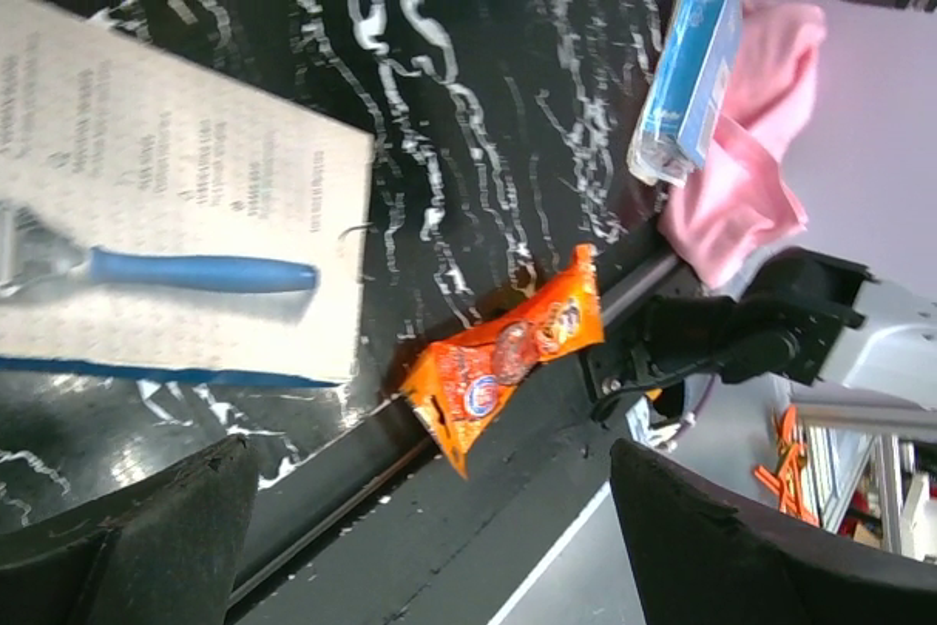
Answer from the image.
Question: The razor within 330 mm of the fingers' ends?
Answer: yes

